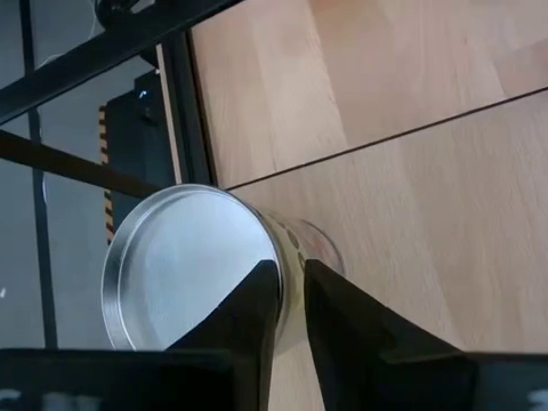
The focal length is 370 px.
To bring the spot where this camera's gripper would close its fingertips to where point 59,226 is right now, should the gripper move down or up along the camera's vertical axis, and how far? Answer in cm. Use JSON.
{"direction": "down", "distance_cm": 6.5}

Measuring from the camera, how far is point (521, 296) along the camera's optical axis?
16.5 centimetres

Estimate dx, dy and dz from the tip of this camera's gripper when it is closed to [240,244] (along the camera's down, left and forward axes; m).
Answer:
(-0.008, 0.015, 0.009)

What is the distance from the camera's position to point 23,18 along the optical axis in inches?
72.56

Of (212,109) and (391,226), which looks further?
(212,109)

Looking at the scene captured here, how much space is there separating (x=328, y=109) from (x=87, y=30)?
5.881ft

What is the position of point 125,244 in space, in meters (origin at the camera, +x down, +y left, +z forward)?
(0.014, 0.053, 0.129)

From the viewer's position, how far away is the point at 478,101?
8.89 inches

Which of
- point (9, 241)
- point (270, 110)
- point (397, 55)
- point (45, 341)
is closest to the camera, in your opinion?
point (397, 55)

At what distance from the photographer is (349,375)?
0.226ft

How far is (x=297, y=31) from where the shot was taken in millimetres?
275

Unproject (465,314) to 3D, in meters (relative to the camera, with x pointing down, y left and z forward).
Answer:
(0.049, -0.086, 0.171)

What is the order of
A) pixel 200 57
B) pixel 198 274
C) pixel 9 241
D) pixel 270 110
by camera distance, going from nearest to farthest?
pixel 198 274 < pixel 270 110 < pixel 200 57 < pixel 9 241

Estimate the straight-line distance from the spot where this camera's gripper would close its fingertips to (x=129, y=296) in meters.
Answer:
0.059

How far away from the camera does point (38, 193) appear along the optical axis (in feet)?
5.010

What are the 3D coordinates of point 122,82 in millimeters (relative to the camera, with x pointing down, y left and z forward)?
(-492, 608, 1449)

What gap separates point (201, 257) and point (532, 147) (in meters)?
0.155

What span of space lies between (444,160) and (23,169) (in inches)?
73.42

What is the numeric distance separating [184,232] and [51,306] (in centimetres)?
156.8

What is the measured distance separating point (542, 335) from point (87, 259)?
1.466 metres

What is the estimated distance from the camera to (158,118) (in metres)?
0.739

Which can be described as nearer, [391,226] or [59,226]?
[391,226]

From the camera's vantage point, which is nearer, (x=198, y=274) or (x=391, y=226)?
(x=198, y=274)

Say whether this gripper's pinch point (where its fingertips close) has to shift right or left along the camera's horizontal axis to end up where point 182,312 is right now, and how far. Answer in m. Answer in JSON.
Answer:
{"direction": "left", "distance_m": 0.035}

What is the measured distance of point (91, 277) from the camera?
1.341 m

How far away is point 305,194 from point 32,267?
1.639 meters

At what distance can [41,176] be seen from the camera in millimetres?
1537
